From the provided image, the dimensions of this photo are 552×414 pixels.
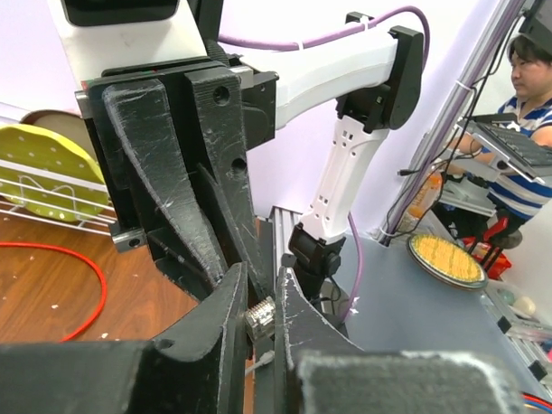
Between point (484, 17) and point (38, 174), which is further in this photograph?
point (484, 17)

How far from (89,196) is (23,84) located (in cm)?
39.7

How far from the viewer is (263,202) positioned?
0.909 m

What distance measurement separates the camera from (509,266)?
8.434 ft

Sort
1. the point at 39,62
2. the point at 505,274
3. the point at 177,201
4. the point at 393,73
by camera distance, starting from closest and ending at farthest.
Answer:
the point at 177,201 → the point at 393,73 → the point at 39,62 → the point at 505,274

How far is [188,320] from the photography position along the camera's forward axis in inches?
3.42

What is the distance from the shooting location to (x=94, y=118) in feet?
0.475

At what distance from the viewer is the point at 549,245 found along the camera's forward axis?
92.70 inches

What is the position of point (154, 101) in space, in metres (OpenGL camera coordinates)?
(-0.048, 0.042, -0.141)

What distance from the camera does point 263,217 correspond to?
92.4 centimetres

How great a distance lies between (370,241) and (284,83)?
0.675 metres

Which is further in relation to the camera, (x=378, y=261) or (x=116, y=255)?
(x=378, y=261)

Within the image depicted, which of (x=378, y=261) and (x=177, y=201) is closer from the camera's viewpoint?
(x=177, y=201)

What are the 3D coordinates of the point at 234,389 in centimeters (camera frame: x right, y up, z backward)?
(-1.1, -4.9, -9.3)

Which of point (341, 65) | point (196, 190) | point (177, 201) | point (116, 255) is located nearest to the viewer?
point (177, 201)

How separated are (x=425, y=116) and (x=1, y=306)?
843 millimetres

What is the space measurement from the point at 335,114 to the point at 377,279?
14.95 inches

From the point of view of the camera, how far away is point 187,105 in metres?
0.157

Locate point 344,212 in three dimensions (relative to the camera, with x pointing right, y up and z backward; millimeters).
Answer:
(106, -9, -540)

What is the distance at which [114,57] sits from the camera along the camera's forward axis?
148 millimetres

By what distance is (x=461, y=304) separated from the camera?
77.7 cm

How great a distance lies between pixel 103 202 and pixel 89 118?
0.483 metres

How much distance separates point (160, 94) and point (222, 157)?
36mm
